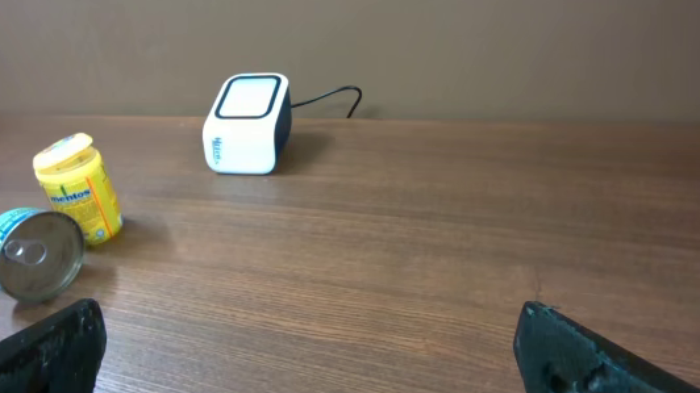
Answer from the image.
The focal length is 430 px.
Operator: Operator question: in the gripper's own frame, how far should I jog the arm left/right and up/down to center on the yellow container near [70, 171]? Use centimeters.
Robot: The alignment correction needed for the yellow container near [70, 171] in the gripper's own frame is 21.8 centimeters to the left and 9.3 centimeters down.
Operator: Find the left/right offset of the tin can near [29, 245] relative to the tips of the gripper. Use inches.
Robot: With respect to the gripper tips, the lateral displacement of the tin can near [29, 245] is 8.9 inches to the left.
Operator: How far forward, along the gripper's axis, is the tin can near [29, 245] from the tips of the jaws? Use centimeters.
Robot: Counting only the direction the gripper points, the tin can near [29, 245] is ahead of the jaw tips by 20.6 centimeters.
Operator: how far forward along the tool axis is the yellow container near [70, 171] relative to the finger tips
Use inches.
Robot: Depth-wise, along the approach, the yellow container near [70, 171] lies in front of the fingers by 10.7 inches.
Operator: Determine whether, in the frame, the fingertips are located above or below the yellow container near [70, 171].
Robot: In the frame, the fingertips are below the yellow container near [70, 171].
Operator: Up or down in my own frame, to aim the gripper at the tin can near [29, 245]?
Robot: In the end effector's frame, the vertical direction toward the tin can near [29, 245] is down.
